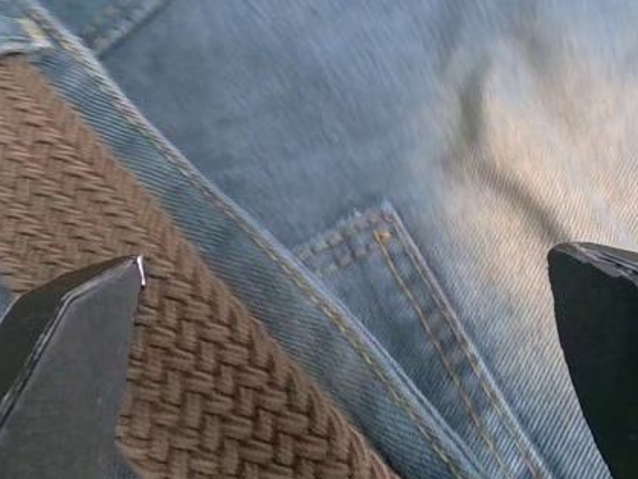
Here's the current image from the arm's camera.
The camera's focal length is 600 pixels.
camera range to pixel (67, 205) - 11.5 centimetres.
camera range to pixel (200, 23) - 15.9 centimetres.
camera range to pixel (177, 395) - 10.4 centimetres.
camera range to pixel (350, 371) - 11.7 centimetres.
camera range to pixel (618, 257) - 8.4 centimetres.
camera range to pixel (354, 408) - 11.4 centimetres.
